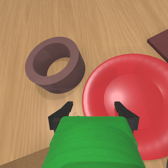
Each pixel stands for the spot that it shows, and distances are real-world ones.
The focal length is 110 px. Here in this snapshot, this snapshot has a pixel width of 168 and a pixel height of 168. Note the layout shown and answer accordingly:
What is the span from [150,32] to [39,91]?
0.282 metres

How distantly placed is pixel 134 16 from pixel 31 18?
0.320 metres

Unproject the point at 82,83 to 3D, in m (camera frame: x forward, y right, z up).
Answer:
(0.228, -0.003, 0.001)

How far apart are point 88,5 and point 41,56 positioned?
0.224 metres

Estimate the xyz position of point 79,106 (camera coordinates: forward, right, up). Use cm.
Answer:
(21.0, -0.8, -4.3)

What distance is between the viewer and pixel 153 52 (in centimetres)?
21.3

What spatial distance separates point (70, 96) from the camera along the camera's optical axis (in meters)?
0.223

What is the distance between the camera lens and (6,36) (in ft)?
1.195

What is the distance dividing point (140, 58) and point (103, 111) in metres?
0.123

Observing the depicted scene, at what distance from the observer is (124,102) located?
18.6 centimetres

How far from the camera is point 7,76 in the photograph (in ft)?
0.959

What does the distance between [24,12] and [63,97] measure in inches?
14.42

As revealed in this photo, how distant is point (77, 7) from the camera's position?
33.8 centimetres

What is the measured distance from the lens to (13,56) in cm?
31.7

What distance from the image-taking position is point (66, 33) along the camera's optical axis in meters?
0.302

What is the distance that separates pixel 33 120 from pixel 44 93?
56 millimetres

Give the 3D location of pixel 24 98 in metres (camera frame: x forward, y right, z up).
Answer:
(0.251, -0.130, -0.033)

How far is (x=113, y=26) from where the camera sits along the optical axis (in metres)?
0.270
